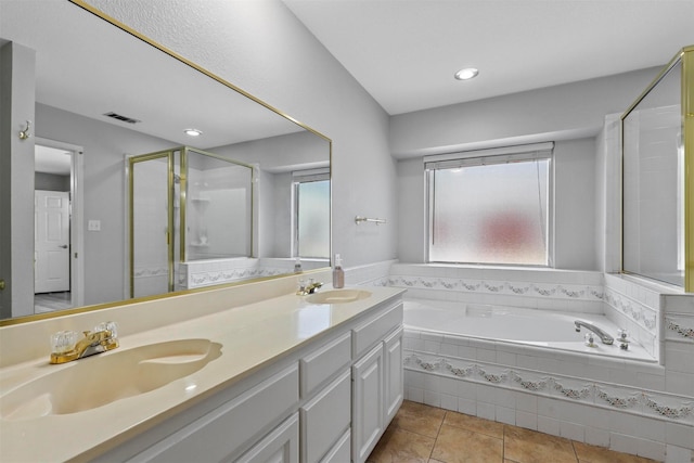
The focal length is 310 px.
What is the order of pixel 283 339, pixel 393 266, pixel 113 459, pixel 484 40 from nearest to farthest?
pixel 113 459, pixel 283 339, pixel 484 40, pixel 393 266

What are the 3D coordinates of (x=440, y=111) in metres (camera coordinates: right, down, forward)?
(0.95, -1.22, 3.20)

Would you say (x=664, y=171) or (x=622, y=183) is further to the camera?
(x=622, y=183)

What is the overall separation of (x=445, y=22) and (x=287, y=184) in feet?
4.68

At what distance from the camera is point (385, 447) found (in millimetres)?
1814

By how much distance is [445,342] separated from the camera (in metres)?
2.23

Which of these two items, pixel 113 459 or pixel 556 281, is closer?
pixel 113 459

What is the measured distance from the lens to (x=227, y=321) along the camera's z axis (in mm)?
1239

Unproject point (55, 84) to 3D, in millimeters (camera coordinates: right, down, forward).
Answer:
(-850, -431, 919)

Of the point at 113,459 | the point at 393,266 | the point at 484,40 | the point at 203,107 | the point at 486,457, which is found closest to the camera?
the point at 113,459

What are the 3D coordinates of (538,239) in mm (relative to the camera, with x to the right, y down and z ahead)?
(1896, 75, 3117)

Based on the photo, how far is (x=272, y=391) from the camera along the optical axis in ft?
2.95

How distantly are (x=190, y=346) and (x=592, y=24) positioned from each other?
2817mm

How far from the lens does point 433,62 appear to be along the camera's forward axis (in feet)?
7.91

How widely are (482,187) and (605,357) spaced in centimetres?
193

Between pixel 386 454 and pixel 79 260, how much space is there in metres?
1.74

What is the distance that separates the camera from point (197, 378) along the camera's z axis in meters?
0.73

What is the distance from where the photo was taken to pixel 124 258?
3.62 ft

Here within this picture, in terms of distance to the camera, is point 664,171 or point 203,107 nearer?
point 203,107

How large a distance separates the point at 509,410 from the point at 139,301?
7.25 ft

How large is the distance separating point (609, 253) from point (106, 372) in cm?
330

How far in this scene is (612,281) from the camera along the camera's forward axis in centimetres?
249

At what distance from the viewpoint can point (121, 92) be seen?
1105 mm
